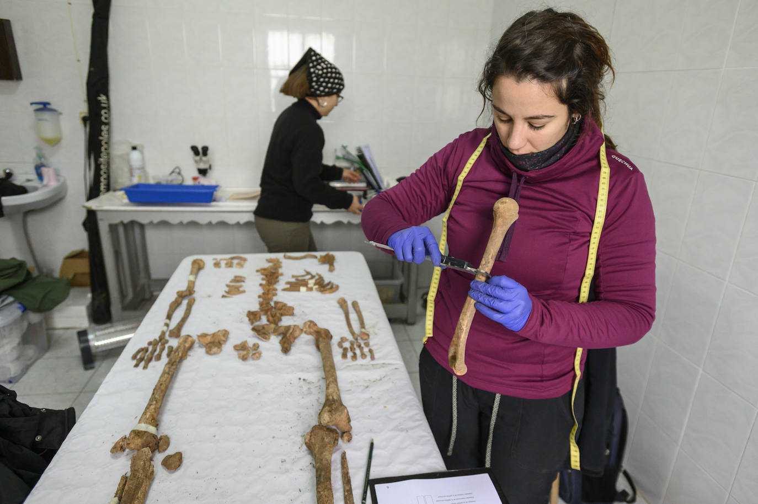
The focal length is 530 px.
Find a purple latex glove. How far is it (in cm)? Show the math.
Position in the image: (502, 301)
Edges: (470, 283), (528, 317)
Size in pixels = sqrt((528 - 470)^2 + (317 - 283)^2) = 67 px
True size: about 12.7 cm
Depth = focal length * true size / size in pixels = 530 * 12.7 / 67 = 100.5 cm
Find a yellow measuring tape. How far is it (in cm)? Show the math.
Position in the image: (581, 289)
Edges: (490, 134), (572, 467)
Size in pixels = sqrt((572 - 490)^2 + (467 - 134)^2) = 343 px
True size: about 69.6 cm
Depth = focal length * true size / size in pixels = 530 * 69.6 / 343 = 107.5 cm
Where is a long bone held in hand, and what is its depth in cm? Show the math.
Position in the image: (488, 258)
Edges: (452, 368), (510, 198)
Size in pixels = sqrt((510 - 452)^2 + (368 - 198)^2) = 180 px
True size: about 34.9 cm
Depth = focal length * true size / size in pixels = 530 * 34.9 / 180 = 102.8 cm
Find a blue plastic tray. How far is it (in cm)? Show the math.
Position in the image: (169, 193)
Edges: (123, 191), (214, 192)
Size in pixels = sqrt((214 - 123)^2 + (192 - 191)^2) = 91 px
True size: about 43.7 cm
Depth = focal length * true size / size in pixels = 530 * 43.7 / 91 = 254.5 cm
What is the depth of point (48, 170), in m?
2.707
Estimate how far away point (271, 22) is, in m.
2.766
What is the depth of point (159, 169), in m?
2.924
